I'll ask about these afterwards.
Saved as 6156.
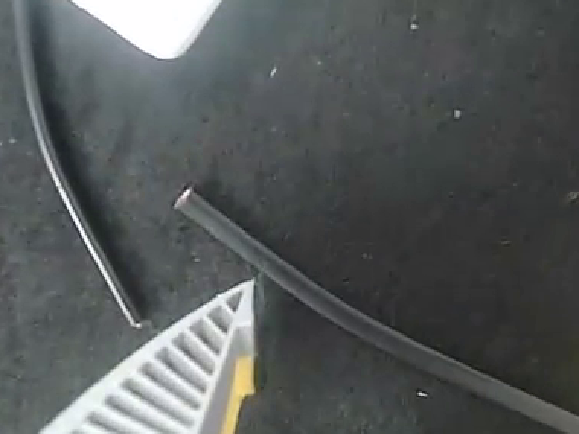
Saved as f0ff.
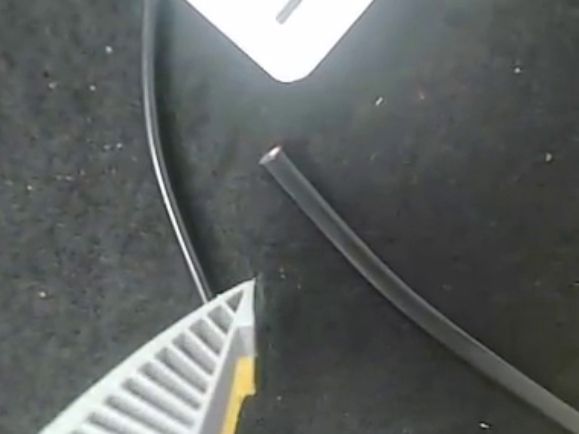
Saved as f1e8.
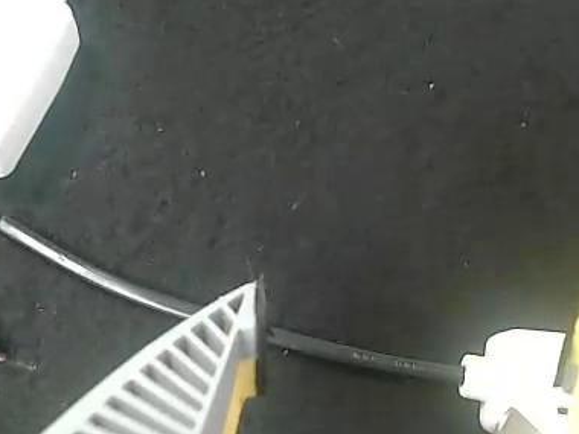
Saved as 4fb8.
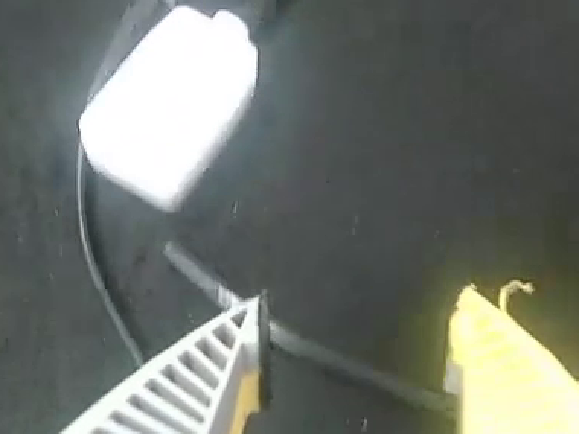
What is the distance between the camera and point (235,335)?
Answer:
Approximately 11.3cm.
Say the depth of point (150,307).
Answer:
Approximately 19.1cm.
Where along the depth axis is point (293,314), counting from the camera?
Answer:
Approximately 19.4cm.
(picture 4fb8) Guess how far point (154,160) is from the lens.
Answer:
Approximately 18.4cm.
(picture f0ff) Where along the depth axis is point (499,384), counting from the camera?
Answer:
Approximately 14.2cm.
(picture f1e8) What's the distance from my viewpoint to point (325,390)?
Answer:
Approximately 18.9cm.
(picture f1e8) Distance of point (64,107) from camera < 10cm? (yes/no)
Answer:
No.
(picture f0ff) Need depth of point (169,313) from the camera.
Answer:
Approximately 13.5cm.
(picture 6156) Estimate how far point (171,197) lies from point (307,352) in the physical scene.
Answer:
Approximately 4.1cm.
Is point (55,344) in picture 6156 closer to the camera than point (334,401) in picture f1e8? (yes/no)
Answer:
Yes.
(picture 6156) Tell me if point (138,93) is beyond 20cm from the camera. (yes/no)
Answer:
No.
